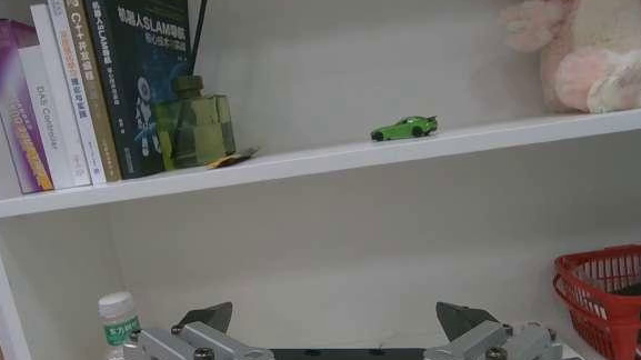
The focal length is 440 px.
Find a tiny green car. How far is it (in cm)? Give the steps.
Pixel: (413, 127)
Opposite edges: (374, 131), (437, 124)
Size in pixels = √((437 - 374)² + (131 - 124)²) = 63 px
Actual size ≈ 7.6 cm
Depth = focal length · actual size / size in pixels = 440 · 7.6 / 63 = 53.1 cm
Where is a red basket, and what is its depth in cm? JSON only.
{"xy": [626, 327], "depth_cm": 55.5}
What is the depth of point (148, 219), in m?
0.733
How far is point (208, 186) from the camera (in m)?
0.471
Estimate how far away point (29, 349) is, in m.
0.524
